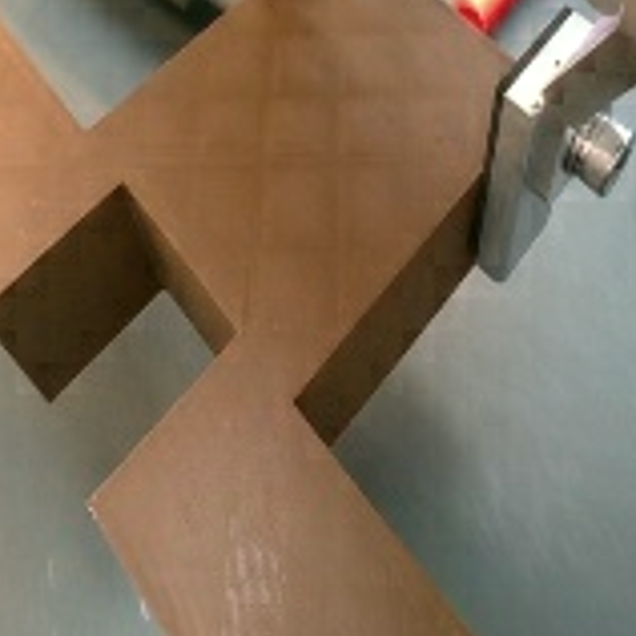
Report the depth value at the spot at <50, 384>. Use inches. A rough figure will do. Digits only.
5
The spot at <159, 593>: less than 2 inches from camera? Yes or no?
No.
the spot at <279, 569> vs the spot at <380, 243>, which is further away
spot at <380, 243>
